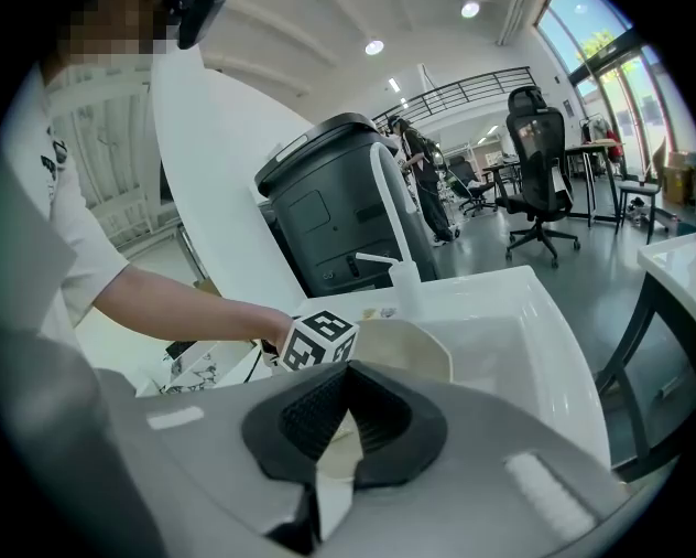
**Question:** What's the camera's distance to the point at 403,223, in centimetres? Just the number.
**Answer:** 51.2

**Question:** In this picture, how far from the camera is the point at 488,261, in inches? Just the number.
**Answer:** 46.8

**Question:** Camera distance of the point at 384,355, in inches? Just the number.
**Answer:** 13.9

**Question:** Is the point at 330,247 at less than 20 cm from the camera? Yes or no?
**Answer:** no

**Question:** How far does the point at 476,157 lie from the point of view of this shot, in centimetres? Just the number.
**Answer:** 343.3

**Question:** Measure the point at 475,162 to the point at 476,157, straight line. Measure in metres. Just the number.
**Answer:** 0.172

